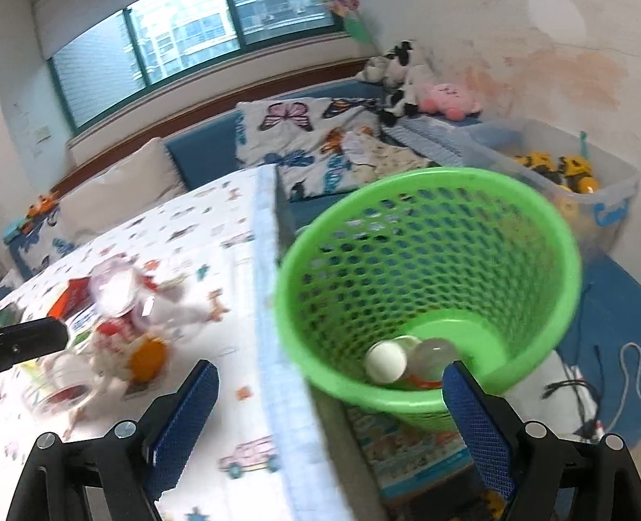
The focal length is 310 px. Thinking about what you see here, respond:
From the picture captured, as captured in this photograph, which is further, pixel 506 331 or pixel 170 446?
pixel 506 331

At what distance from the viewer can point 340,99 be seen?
1.209 m

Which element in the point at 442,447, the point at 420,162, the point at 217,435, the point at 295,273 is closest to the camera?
the point at 217,435

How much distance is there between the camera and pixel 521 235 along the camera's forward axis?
27.4cm

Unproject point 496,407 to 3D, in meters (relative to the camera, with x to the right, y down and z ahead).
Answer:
(0.052, 0.043, 0.076)

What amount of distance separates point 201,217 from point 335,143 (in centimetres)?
79.2

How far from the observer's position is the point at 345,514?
0.136 meters

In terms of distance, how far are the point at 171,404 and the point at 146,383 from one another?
0.725 feet

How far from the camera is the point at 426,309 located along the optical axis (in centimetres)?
45.8

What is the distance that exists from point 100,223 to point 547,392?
1.563 metres

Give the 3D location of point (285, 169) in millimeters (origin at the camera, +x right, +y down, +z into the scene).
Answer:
(-134, -349, 1168)

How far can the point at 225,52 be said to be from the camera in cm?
169.5

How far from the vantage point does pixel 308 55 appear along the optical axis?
5.606ft

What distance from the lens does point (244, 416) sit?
208 mm

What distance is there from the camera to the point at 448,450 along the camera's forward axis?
0.342 m

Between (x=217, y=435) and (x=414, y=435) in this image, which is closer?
(x=217, y=435)

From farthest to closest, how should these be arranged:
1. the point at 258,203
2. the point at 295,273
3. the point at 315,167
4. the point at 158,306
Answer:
the point at 315,167 > the point at 258,203 > the point at 295,273 > the point at 158,306

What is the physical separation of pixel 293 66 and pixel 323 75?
42.6cm

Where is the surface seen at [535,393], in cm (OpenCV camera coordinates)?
(36.1, 21.8, 40.1)

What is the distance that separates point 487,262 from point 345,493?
31.3 cm

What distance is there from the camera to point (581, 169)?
51.3 cm

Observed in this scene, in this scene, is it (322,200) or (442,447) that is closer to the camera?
(442,447)

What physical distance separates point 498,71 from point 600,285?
724mm
